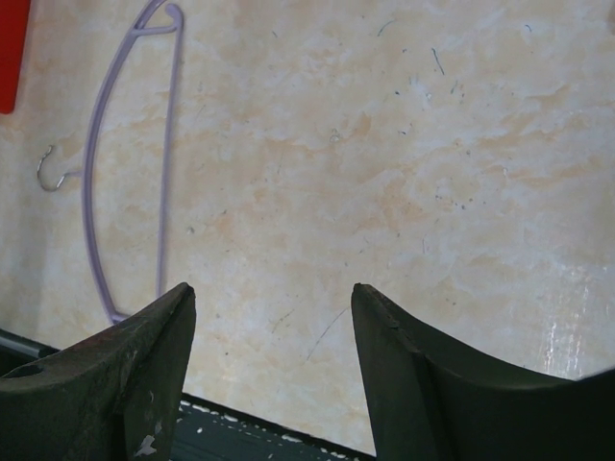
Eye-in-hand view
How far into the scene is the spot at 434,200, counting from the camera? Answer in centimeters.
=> 34.0
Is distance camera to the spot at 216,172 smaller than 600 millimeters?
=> Yes
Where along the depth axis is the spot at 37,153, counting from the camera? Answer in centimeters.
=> 49.6
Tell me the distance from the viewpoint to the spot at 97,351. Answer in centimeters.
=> 8.2
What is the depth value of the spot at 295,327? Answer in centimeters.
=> 37.7
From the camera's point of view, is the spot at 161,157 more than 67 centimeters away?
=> No
